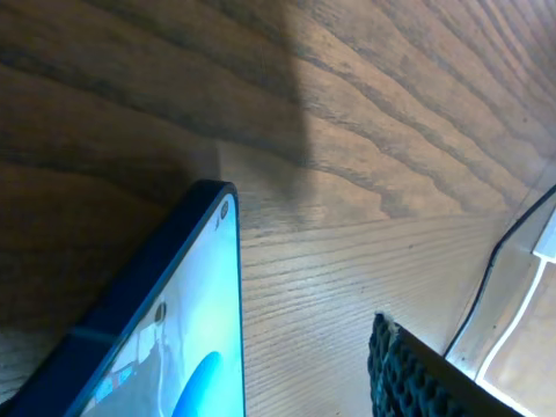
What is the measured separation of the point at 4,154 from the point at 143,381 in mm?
46

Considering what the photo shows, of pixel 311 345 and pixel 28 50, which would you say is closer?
pixel 28 50

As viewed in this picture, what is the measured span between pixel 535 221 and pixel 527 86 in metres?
0.237

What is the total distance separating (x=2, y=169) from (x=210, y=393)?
0.228 feet

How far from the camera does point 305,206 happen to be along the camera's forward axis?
12.3cm

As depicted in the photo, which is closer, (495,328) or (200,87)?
(200,87)

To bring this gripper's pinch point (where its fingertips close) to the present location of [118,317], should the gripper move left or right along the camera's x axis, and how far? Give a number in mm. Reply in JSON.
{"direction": "left", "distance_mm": 22}

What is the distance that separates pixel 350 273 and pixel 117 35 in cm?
12.9

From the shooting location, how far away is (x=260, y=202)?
0.107 metres

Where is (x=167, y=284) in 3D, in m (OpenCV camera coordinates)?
(-0.021, 0.014, 0.070)

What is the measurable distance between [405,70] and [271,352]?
0.375 ft

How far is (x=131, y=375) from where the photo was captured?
6.2 cm

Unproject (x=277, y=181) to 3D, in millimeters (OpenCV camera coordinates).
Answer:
(0, -8, 109)

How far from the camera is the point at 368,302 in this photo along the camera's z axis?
190 mm

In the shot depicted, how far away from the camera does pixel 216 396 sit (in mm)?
98

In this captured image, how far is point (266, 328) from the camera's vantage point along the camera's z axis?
0.446 feet

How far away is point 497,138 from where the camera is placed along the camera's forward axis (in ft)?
0.724

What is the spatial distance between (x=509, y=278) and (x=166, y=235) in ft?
1.520

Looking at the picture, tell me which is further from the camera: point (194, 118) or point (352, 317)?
point (352, 317)

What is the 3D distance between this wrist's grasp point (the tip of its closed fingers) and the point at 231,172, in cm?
4.4

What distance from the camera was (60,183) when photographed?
0.225 feet

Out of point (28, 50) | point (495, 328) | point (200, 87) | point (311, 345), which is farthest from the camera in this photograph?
point (495, 328)

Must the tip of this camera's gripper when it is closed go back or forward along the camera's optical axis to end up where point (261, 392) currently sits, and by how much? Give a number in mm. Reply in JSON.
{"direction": "forward", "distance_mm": 57}

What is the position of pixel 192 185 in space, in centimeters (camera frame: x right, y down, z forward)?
(-2.0, -0.5, 8.7)

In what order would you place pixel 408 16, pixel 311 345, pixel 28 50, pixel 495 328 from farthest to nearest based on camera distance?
1. pixel 495 328
2. pixel 311 345
3. pixel 408 16
4. pixel 28 50

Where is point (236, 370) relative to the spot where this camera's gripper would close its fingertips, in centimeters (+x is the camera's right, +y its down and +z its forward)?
(-0.7, 1.3, 1.4)

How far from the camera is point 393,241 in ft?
0.589
